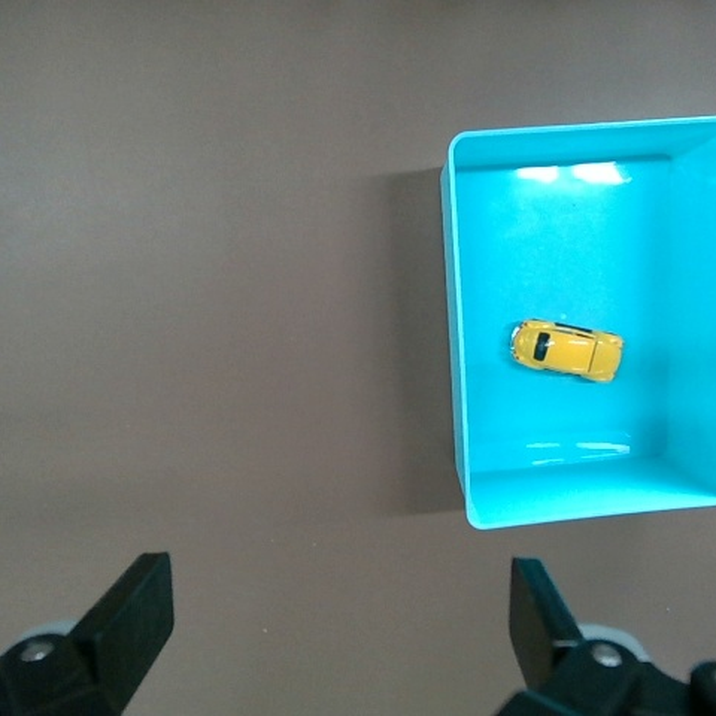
The yellow beetle car is approximately 4 centimeters in width.
Taking its longest dimension, the yellow beetle car measures about 10 centimeters.
The distance of the yellow beetle car @ x=545, y=343 from the turquoise bin @ x=604, y=227 is about 13 centimeters.
